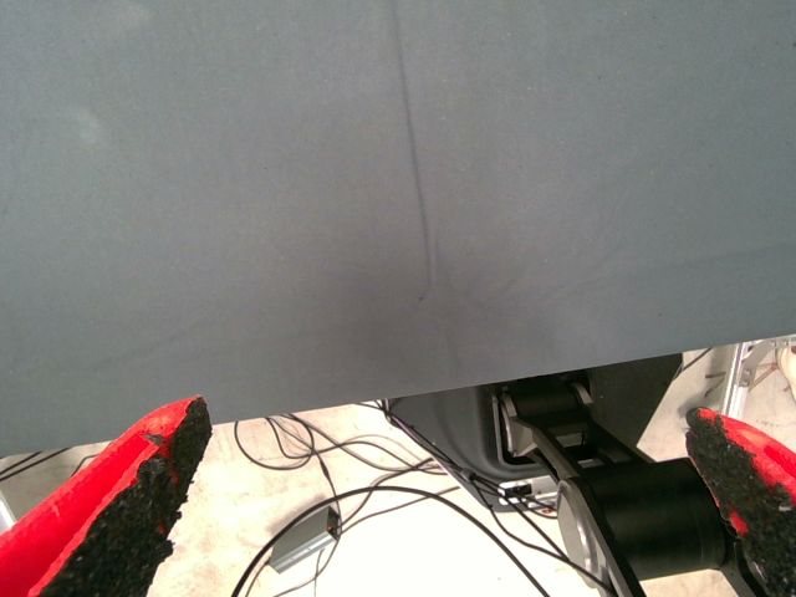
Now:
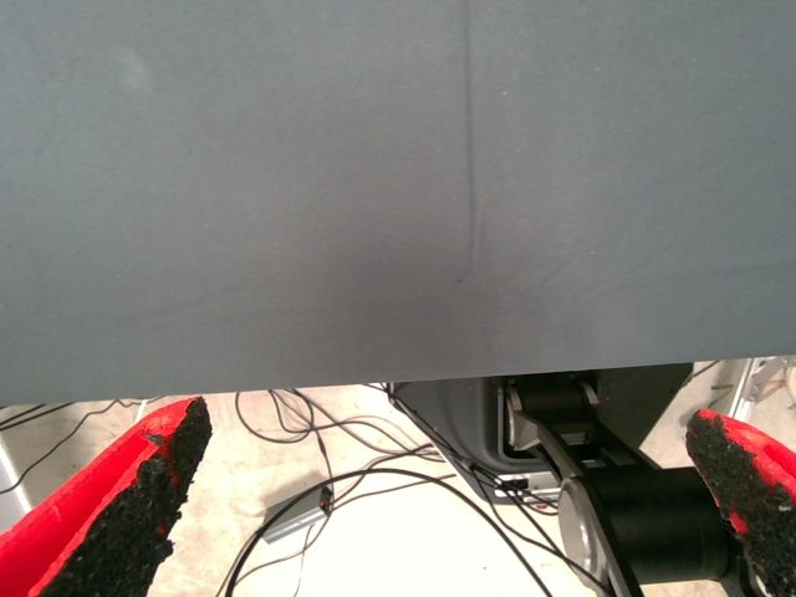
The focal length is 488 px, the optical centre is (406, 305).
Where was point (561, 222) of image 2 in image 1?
[512, 233]
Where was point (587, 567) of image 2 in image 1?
[588, 568]
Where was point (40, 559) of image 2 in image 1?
on the gripper
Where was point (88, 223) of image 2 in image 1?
[58, 274]
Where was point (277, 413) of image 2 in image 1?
[277, 440]
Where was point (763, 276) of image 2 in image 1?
[712, 268]
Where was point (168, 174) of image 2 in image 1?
[131, 221]
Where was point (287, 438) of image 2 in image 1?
[290, 464]
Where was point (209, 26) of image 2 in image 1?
[157, 80]
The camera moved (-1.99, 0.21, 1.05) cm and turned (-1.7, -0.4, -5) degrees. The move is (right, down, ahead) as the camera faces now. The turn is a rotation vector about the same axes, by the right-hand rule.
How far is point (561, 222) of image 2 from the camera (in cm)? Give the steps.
In image 1: (512, 233)
Lens distortion: small
With the camera's turn undone = (512, 233) rotated by (1.7, 0.4, 5) degrees = (523, 228)
Parallax in x = 523 − 561 = -38 px
Pixels from centre = 523 − 406 = 117 px
Depth = (focal length × move right − pixels from centre × move ahead) ÷ parallax = (488 × (-1.99) − 117 × 1.05) ÷ (-38) = (-971.12 − 122.85) ÷ (-38) = -1093.97 ÷ (-38) = 28.8 cm
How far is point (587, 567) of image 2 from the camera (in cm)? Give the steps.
In image 1: (588, 568)
Lens distortion: small
With the camera's turn undone = (588, 568) rotated by (1.7, 0.4, 5) degrees = (566, 565)
Parallax in x = 566 − 587 = -21 px
Pixels from centre = 566 − 406 = 160 px
Depth = (focal length × move right − pixels from centre × move ahead) ÷ parallax = (488 × (-1.99) − 160 × 1.05) ÷ (-21) = (-971.12 − 168) ÷ (-21) = -1139.12 ÷ (-21) = 54.2 cm
